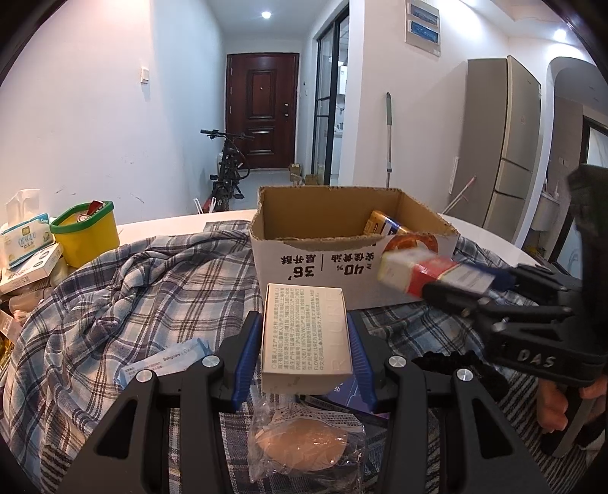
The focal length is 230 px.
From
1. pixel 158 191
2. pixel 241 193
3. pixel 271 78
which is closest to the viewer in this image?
pixel 158 191

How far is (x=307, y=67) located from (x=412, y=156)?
247.8cm

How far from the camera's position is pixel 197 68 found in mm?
1486

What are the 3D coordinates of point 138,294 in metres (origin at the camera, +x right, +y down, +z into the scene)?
(-0.211, 0.048, 0.241)

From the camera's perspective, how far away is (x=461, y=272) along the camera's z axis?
14.9cm

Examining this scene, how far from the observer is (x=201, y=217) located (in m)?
0.451

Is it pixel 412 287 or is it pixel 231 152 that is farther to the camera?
pixel 231 152

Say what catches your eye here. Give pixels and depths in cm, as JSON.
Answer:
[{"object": "plaid cloth", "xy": [113, 296], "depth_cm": 20.3}, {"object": "pale rectangular carton", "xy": [306, 338], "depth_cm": 10.2}, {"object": "wrapped bun", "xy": [304, 448], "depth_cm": 9.6}, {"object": "yellow packet", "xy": [384, 225], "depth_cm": 30.1}]

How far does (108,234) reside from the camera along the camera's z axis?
0.289 metres

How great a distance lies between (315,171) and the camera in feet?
9.598

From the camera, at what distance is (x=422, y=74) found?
1115 millimetres

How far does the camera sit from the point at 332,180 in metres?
2.572

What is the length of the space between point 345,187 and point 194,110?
2162 mm

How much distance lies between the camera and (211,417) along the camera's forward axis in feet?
0.161

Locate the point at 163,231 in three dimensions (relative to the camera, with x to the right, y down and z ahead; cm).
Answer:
(-27.5, -4.9, 39.5)

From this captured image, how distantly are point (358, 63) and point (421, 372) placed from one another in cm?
172.2

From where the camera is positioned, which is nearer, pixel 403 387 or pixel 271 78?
pixel 403 387

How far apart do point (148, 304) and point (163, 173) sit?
1370 mm
